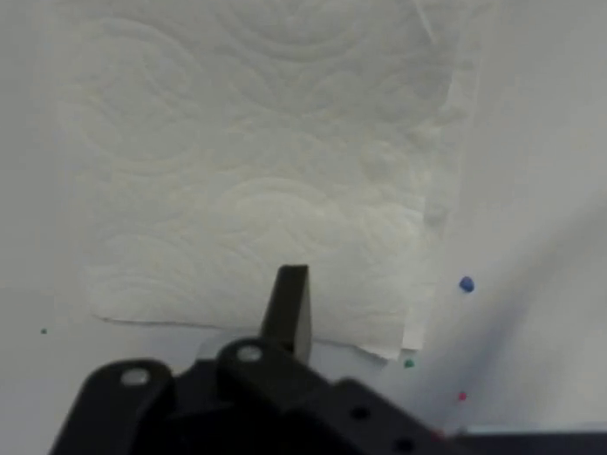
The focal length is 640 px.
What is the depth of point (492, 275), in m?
0.260
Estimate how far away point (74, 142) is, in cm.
24.1
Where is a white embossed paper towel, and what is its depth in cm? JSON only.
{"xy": [273, 110], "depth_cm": 23.0}
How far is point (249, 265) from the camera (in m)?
0.264
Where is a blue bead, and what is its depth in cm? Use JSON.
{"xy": [467, 285], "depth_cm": 26.3}
